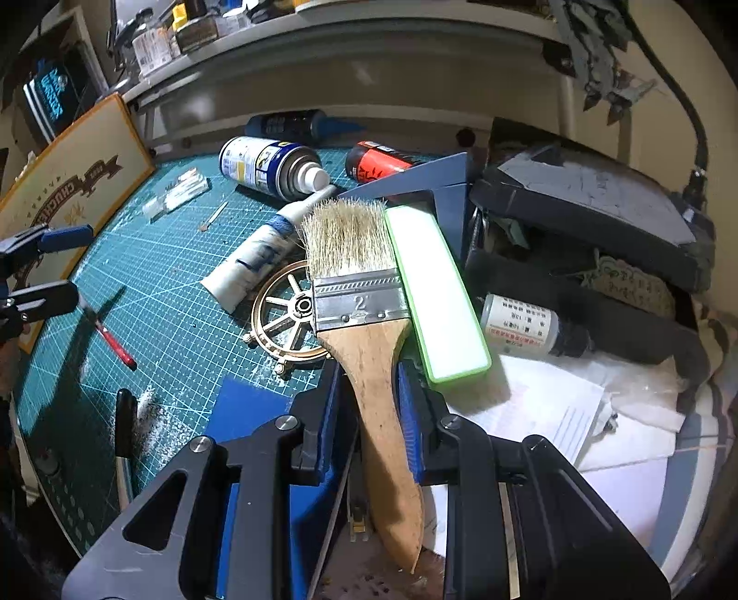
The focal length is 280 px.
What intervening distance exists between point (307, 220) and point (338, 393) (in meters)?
0.10

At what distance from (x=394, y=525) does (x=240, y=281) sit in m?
0.14

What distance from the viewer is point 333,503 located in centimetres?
8.6

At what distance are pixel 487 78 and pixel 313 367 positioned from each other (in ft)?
0.98

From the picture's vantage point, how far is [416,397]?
9.4 centimetres

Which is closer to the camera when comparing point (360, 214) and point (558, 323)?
point (558, 323)

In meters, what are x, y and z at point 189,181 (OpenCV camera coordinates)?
(-0.181, -0.119, 0.234)

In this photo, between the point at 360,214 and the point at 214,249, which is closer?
the point at 360,214

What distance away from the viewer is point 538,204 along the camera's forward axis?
0.09m

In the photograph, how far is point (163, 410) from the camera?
0.411ft

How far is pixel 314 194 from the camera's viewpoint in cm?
17.8

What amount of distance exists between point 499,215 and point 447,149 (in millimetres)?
168

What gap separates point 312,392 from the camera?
0.10 metres

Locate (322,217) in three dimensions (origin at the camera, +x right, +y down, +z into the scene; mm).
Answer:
(-24, -44, 150)

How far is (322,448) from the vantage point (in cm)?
7.1

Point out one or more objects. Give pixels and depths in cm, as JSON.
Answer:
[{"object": "white tube", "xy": [258, 258], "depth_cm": 15.5}, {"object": "spray can", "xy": [272, 168], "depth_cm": 17.5}, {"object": "paintbrush", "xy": [364, 314], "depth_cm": 12.5}, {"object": "green-edged block", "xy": [438, 295], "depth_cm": 11.9}]

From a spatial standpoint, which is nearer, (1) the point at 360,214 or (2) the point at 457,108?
(1) the point at 360,214

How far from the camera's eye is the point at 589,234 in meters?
0.08
